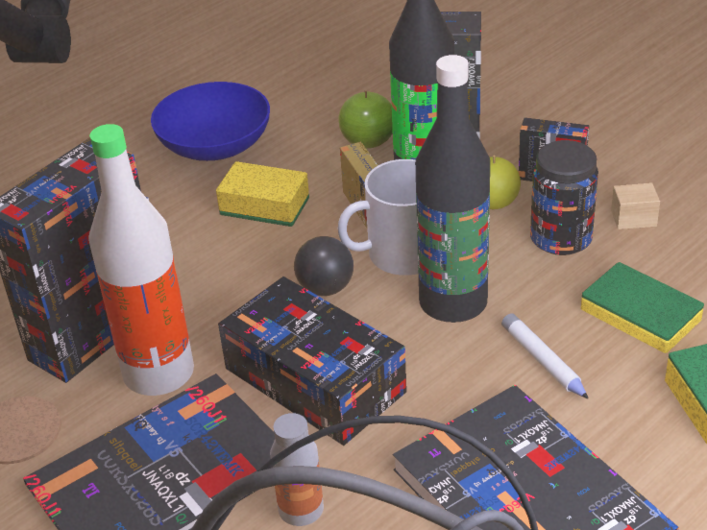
Q1. Pick the nearer of the sponge located at (642,306) and the point at (600,141).
A1. sponge located at (642,306)

Q2. How far away from the viewer does the marker located at (544,355) sit in meters? Just the number.
A2. 1.3

Q3. Tell me whether the point at (585,227) is closer to the camera than the point at (436,471).
A3. no

